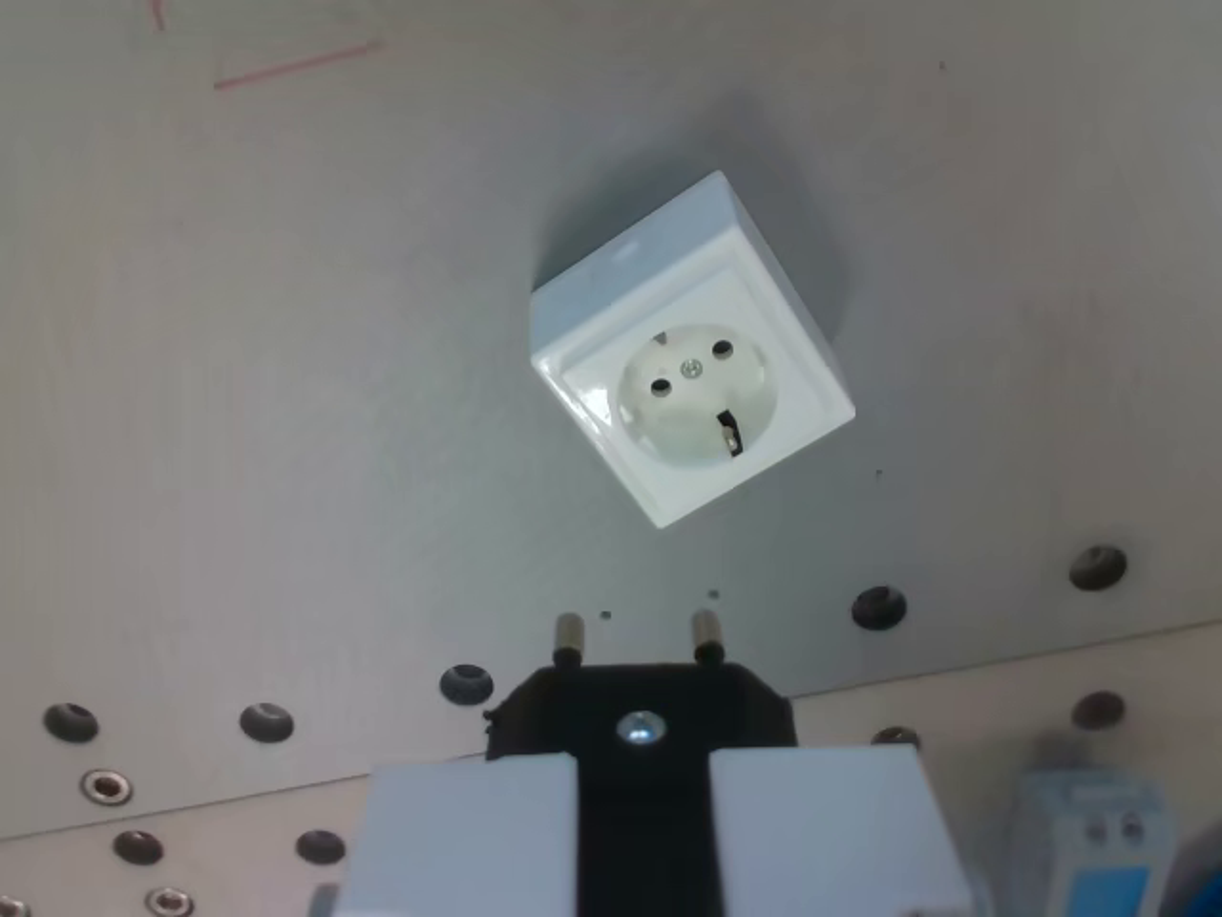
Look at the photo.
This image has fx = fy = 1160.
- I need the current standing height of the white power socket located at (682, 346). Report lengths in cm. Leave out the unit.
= 5.3
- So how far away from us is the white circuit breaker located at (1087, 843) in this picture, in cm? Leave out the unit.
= 37.9
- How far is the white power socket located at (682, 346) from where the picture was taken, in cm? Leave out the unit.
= 29.2
